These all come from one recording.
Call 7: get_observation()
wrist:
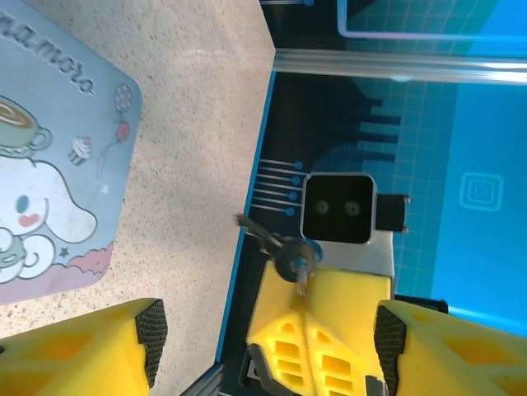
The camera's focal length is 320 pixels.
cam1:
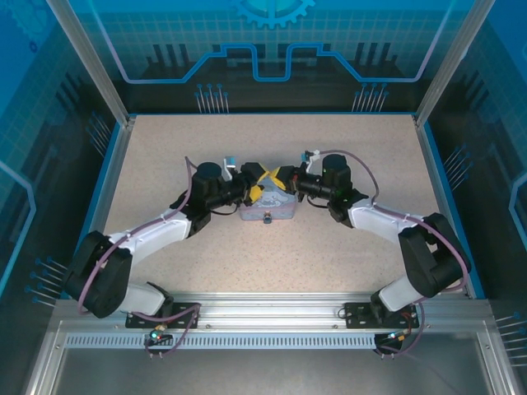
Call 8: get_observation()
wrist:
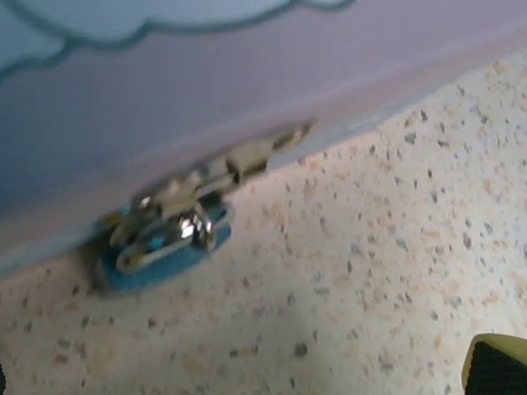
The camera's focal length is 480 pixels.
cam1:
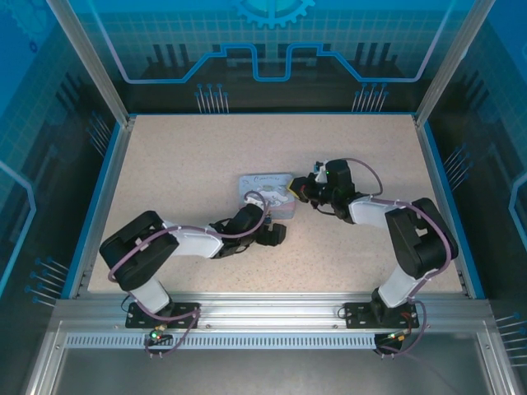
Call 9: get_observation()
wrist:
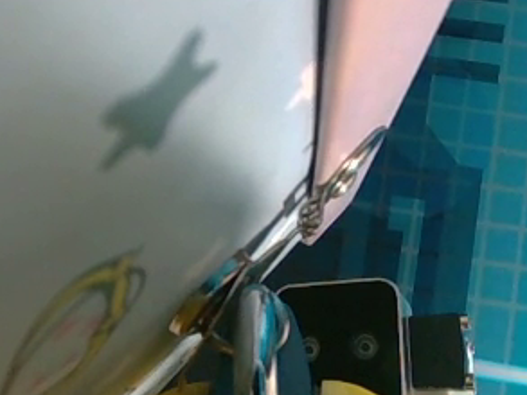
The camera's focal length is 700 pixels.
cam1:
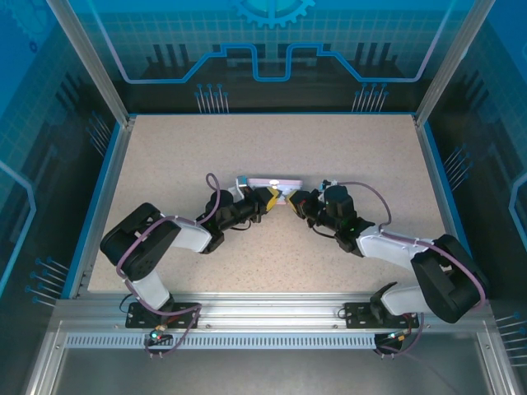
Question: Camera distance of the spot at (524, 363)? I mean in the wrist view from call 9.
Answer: about 67.6 cm

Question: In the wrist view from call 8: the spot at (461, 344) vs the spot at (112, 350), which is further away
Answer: the spot at (461, 344)

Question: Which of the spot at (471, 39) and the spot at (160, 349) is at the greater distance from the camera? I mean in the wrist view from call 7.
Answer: the spot at (471, 39)

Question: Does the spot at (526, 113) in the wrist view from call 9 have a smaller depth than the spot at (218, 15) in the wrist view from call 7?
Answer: no

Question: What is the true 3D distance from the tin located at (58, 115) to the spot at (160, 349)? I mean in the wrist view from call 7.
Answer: about 12.2 cm

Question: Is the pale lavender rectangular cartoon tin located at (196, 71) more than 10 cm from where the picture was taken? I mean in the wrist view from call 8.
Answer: no

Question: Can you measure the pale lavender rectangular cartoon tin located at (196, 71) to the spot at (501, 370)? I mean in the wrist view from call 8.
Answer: about 7.6 cm

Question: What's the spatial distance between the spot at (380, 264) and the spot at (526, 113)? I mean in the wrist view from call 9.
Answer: about 21.2 cm

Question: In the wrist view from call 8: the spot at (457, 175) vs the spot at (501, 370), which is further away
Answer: the spot at (457, 175)

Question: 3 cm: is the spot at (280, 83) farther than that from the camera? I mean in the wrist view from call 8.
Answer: yes

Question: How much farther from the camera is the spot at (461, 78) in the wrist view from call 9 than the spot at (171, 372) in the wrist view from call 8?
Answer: 60.6 cm

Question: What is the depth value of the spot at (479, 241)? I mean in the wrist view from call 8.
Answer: about 14.8 cm

